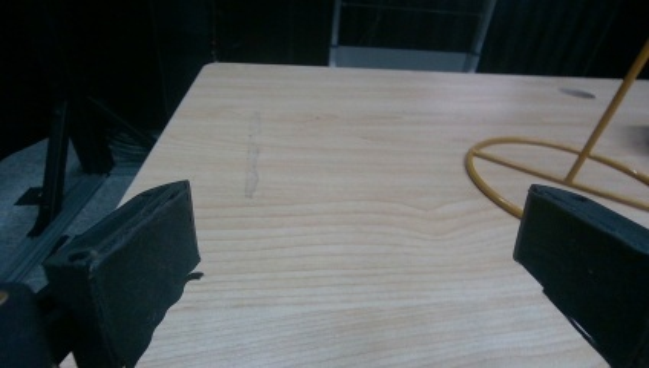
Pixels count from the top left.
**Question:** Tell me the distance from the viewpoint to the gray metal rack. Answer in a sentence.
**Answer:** I'd say 170.9 cm.

